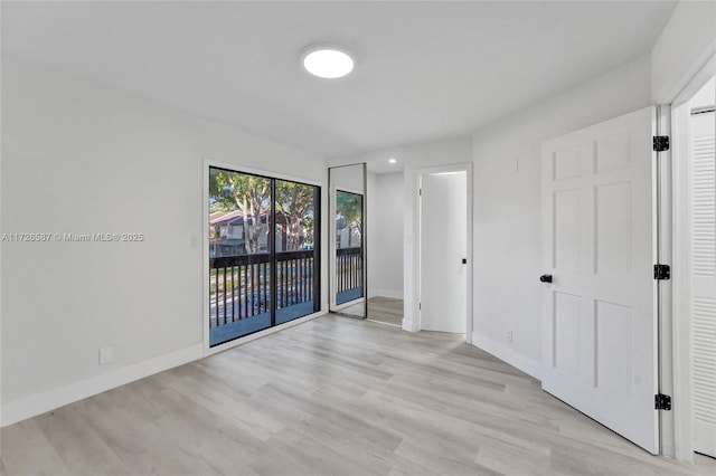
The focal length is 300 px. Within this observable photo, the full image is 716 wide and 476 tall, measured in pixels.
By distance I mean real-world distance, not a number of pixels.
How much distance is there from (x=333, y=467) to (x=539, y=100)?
316 centimetres

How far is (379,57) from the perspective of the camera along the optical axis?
6.49ft

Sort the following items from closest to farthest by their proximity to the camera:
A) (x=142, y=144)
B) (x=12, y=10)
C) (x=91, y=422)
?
1. (x=12, y=10)
2. (x=91, y=422)
3. (x=142, y=144)

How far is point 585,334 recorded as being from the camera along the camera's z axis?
2.15 metres

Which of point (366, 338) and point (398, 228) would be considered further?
point (398, 228)

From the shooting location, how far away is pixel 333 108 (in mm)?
2836

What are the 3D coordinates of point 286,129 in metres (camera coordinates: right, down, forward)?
(-0.81, -1.25, 3.42)

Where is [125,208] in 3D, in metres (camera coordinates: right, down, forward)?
(-2.00, -0.25, 2.57)

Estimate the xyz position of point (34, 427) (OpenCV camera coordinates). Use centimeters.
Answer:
(-214, 125, 197)

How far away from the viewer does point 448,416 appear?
211 centimetres

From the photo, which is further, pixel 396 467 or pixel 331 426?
pixel 331 426

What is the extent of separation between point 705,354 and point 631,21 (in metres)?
1.93

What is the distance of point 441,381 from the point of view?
8.57 feet

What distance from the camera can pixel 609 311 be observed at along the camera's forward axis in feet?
6.61

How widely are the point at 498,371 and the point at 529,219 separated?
145 cm

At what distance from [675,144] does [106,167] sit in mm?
3980

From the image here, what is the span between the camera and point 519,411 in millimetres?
2162

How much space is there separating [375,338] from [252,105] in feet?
9.51

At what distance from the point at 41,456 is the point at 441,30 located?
3364 millimetres

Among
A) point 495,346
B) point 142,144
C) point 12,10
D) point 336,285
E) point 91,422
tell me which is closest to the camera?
point 12,10

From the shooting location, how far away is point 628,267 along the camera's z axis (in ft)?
6.23

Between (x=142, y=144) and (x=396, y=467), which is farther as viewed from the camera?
(x=142, y=144)

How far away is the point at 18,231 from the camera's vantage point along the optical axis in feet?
6.76
